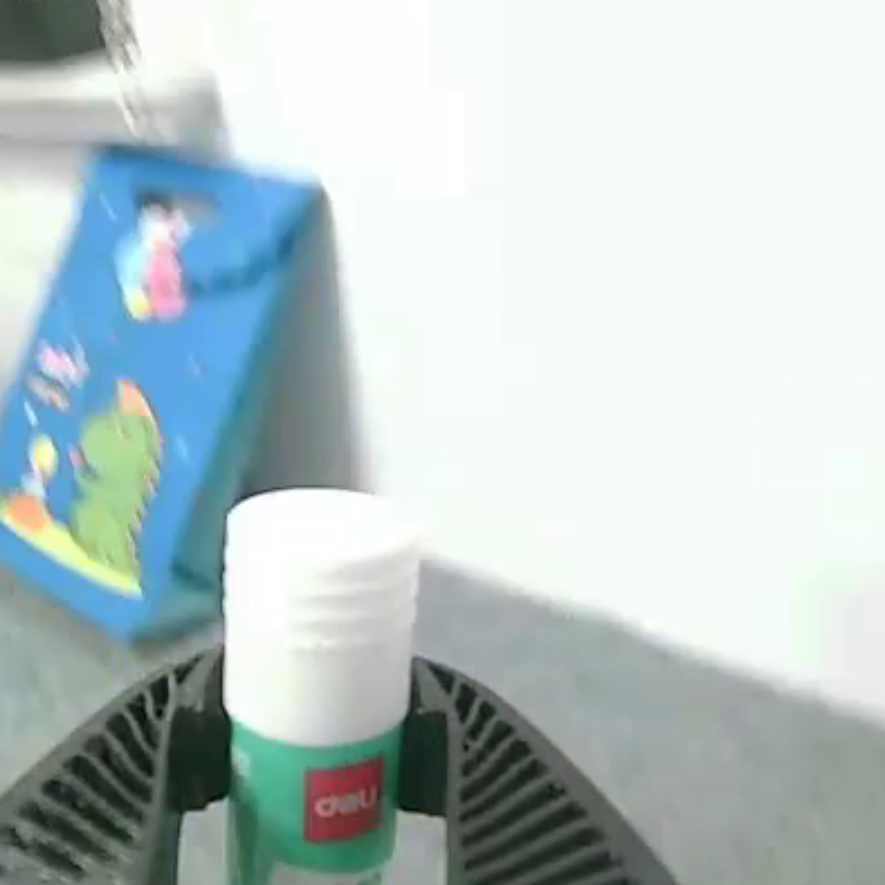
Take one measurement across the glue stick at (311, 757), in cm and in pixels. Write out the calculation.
Physical size ≈ 1.9 cm
Edges: (231, 757), (395, 758)
Apparent size = √((395 - 231)² + (758 - 757)²) = 164 px
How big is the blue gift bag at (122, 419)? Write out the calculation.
Physical size ≈ 26.5 cm
Edges: (76, 607), (186, 160)
Apparent size = √((186 - 76)² + (607 - 160)²) = 460 px
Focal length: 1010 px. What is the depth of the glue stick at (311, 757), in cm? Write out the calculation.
Distance from the camera = focal length × physical size / apparent size = 1010 × 1.9 / 164 = 11.7 cm
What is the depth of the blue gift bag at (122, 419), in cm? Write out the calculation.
Distance from the camera = focal length × physical size / apparent size = 1010 × 26.5 / 460 = 58.2 cm
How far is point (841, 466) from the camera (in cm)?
42.3
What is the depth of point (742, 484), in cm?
45.6
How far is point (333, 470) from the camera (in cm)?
63.1
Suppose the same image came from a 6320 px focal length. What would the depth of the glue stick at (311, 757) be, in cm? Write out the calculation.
Distance from the camera = focal length × physical size / apparent size = 6320 × 1.9 / 164 = 73.2 cm
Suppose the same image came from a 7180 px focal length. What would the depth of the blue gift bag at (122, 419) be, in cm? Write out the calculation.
Distance from the camera = focal length × physical size / apparent size = 7180 × 26.5 / 460 = 413.6 cm
